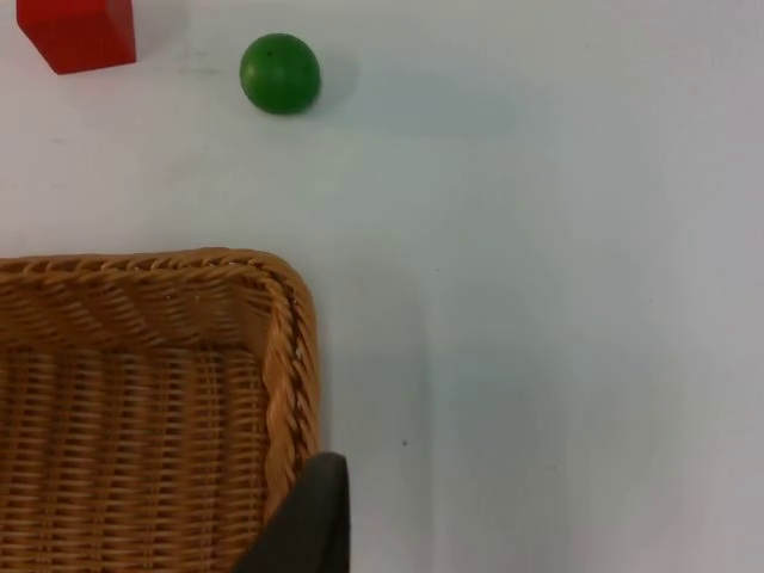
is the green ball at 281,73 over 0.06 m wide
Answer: No
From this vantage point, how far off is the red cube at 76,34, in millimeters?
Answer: 415 mm
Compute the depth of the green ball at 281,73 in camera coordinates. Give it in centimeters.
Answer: 40.2 cm
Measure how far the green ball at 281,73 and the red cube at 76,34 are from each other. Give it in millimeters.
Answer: 120 mm
